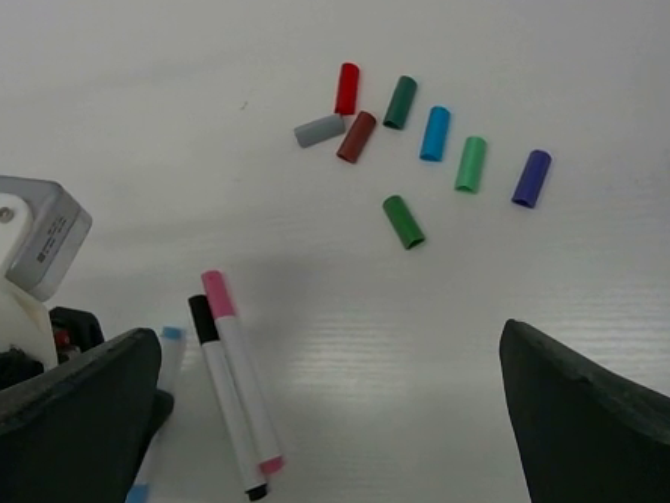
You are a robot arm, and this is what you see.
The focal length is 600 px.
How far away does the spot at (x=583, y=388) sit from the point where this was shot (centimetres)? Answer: Estimated at 9.7 centimetres.
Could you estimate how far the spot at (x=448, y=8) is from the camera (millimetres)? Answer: I'd estimate 368 millimetres.
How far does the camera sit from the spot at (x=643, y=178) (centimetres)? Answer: Maybe 31.4 centimetres.
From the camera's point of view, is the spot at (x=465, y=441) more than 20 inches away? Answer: no
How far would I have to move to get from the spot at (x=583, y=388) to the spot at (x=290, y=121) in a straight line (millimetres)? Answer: Around 309 millimetres.
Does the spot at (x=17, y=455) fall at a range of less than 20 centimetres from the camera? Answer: yes
